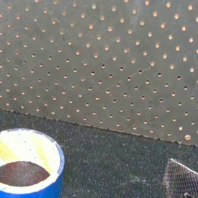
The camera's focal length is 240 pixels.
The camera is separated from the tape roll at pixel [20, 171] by 279 millimetres.
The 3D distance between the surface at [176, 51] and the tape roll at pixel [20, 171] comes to 251 millimetres.
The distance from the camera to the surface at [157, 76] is 343 millimetres.
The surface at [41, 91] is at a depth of 362 millimetres.
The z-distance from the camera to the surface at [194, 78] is 343 millimetres.
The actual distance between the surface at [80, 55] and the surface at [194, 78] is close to 155 millimetres.
